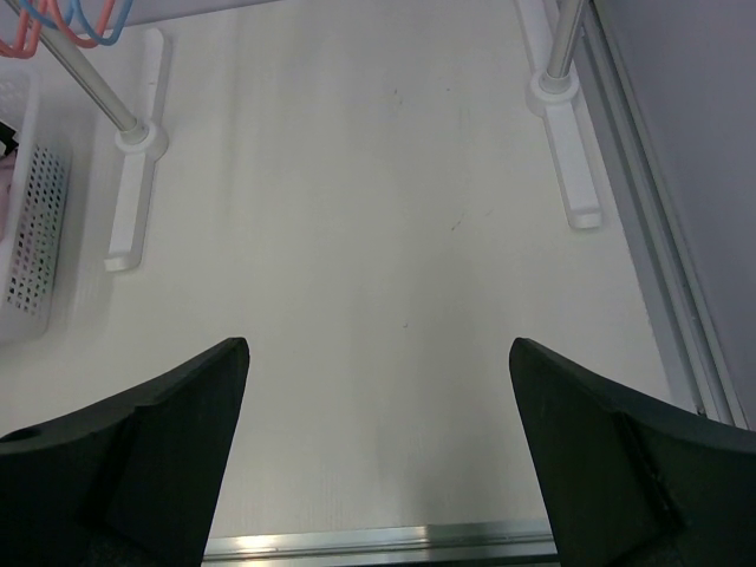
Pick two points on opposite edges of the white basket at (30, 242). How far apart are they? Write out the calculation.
True span ≈ 30.1 cm
Opposite edges: (34, 72), (34, 336)
Span in the image = 336 − 72 = 264 px
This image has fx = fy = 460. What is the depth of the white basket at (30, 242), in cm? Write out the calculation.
Distance from the camera = focal length × true span / span in the image = 460 × 30.1 / 264 = 52.4 cm
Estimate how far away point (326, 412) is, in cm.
45.7
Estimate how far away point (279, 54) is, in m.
0.637
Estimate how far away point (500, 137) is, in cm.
54.8
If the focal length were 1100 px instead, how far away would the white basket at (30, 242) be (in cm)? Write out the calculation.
Distance from the camera = focal length × true span / span in the image = 1100 × 30.1 / 264 = 125.4 cm
